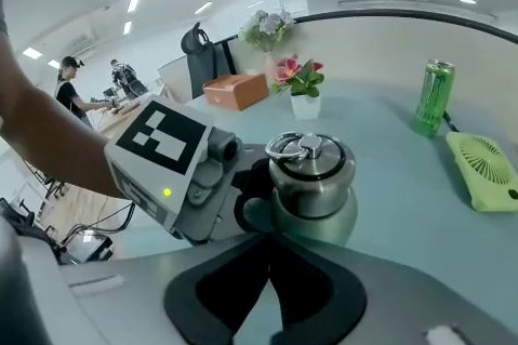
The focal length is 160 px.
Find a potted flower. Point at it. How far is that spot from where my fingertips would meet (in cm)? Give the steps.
Where the fingertips would meet: at (262, 230), depth ≈ 10.7 cm
Potted flower: at (303, 80), depth ≈ 31.8 cm
Ahead = object depth − fingertip depth = 31.8 − 10.7 = 21.1 cm
Right of the fingertips ≈ 7.1 cm
Down from the fingertips ≈ -20.5 cm
Straight-line distance = √(ahead² + right² + down²) = √(21.1² + 7.1² + (-20.5)²) = 30.3 cm
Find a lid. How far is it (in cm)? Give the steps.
Location: (309, 157)
Opposite edges: (269, 156), (345, 156)
Size in pixels = 345 − 269 = 76 px
Real size ≈ 4.4 cm
Distance from the camera = focal length × real size ÷ size in pixels = 160 × 4.4 ÷ 76 = 9.3 cm
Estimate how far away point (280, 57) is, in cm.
72.6
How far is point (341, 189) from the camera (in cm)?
8.7
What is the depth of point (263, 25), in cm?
56.0
